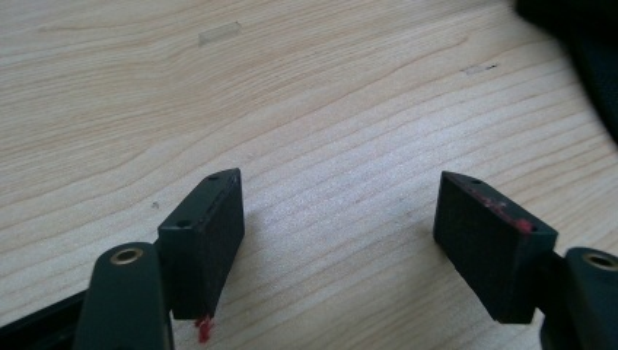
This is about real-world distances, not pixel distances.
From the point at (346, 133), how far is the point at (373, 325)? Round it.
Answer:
~3 inches
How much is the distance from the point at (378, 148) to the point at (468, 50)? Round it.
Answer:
~3 inches
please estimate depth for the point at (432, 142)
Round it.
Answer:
~5 inches
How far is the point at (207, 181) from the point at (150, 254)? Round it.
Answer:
~1 inch
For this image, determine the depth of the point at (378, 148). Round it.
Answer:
~5 inches
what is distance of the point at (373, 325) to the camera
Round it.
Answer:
~4 inches
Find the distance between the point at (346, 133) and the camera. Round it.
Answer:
~5 inches
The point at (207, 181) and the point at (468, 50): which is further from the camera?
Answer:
the point at (468, 50)
